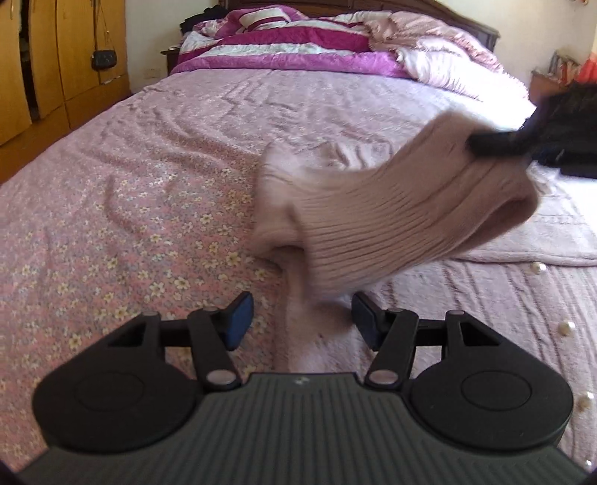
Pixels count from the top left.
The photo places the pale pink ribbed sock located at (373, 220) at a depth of 6.2 inches.
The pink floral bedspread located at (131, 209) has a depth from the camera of 8.9 inches.
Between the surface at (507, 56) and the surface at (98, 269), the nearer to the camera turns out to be the surface at (98, 269).
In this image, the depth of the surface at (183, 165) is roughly 11.7 inches.
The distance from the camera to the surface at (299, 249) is 7.3 inches.
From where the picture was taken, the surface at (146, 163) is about 11.8 inches away.
